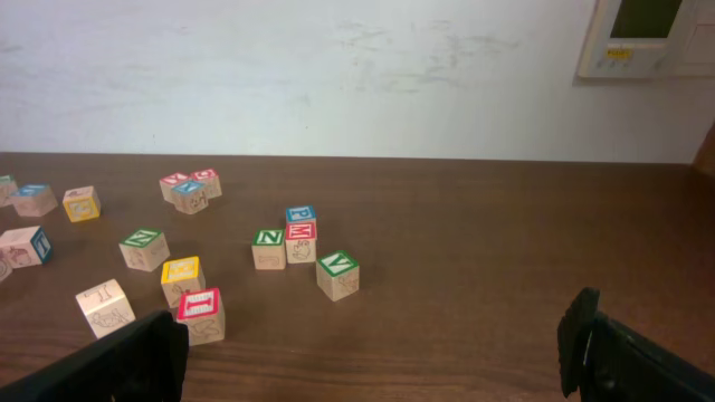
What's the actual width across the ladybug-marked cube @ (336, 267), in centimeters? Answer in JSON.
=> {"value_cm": 4.2}
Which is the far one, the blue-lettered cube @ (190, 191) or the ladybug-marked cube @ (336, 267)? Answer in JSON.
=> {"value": "blue-lettered cube"}
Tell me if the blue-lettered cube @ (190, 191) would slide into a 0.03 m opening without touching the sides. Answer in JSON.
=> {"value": false}
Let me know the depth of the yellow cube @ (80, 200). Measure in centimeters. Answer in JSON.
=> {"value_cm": 43.9}
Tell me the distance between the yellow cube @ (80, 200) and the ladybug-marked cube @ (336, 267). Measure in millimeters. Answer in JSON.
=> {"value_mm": 342}
